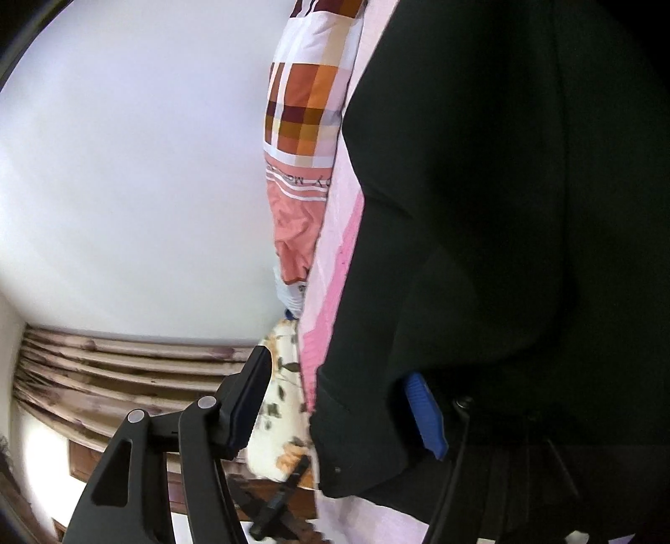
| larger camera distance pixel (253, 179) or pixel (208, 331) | pixel (208, 331) |
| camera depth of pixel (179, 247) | 28.7 in |
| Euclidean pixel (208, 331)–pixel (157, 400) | 18.9 in |
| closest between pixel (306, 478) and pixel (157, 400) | pixel (306, 478) |
